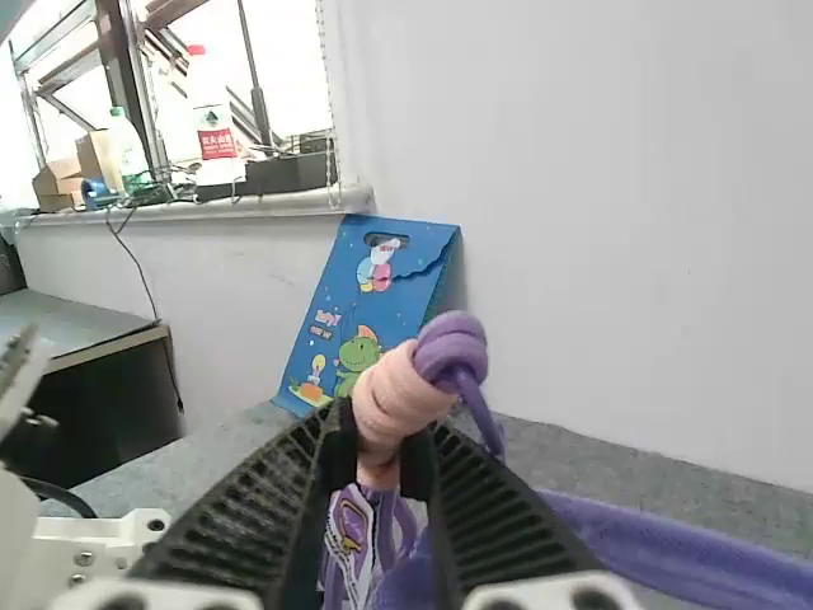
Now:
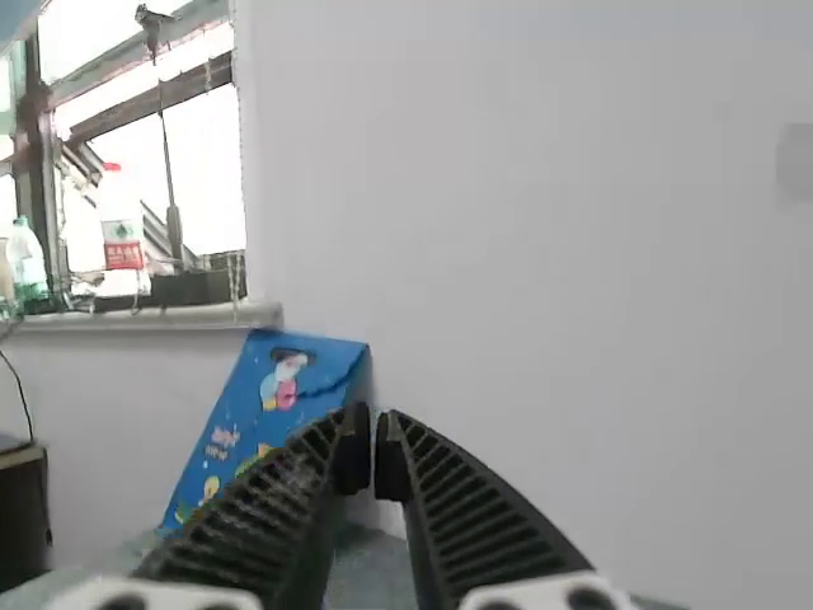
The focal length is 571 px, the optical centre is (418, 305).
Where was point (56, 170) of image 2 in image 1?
[142, 56]
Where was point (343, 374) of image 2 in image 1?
[435, 257]
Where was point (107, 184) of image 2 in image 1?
[194, 71]
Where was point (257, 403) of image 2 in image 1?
[354, 286]
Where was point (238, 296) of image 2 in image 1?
[330, 182]
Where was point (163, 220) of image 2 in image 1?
[248, 105]
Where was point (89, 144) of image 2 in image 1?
[170, 27]
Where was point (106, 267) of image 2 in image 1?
[202, 157]
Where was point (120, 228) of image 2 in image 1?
[209, 114]
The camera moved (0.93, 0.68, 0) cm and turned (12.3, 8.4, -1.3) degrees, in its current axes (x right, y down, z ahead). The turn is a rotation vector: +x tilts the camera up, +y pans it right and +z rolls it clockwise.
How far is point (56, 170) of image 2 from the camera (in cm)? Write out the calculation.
Same point in image 1: (142, 56)
Lens distortion: small
With the camera's turn undone = (142, 56) rotated by (-12.3, -8.4, 1.3) degrees = (59, 170)
Disparity in x = 59 − 56 = 3 px, too small to triangulate
Depth by eye ≈ 145.1 cm
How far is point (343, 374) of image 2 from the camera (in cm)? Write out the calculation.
Same point in image 1: (435, 257)
Lens distortion: small
With the camera's turn undone = (435, 257) rotated by (-12.3, -8.4, 1.3) degrees = (350, 380)
Disparity in x = 350 − 343 = 7 px, too small to triangulate
Depth by eye ≈ 62.0 cm
